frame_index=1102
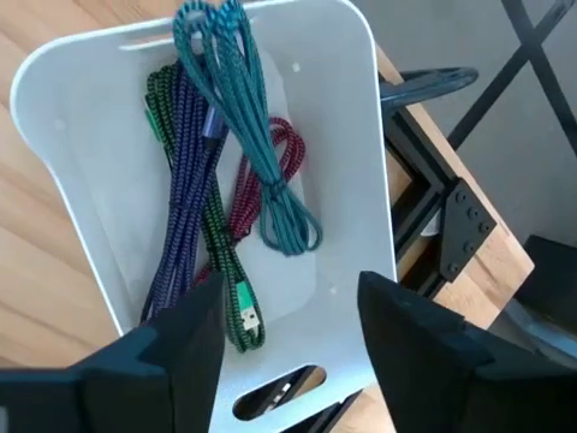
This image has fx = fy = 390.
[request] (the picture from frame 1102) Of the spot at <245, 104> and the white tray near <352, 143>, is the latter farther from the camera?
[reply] yes
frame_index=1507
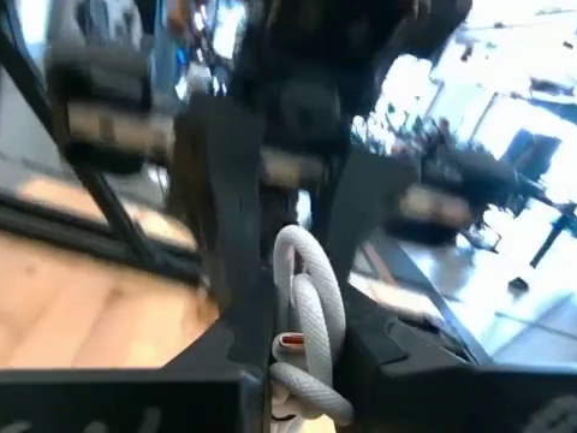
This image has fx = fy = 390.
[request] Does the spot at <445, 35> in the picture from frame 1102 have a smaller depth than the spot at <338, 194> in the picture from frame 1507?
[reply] no
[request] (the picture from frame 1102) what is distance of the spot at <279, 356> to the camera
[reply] around 0.247 m
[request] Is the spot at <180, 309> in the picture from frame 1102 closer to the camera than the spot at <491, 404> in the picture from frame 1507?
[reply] no
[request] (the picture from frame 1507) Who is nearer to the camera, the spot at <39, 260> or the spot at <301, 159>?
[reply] the spot at <301, 159>
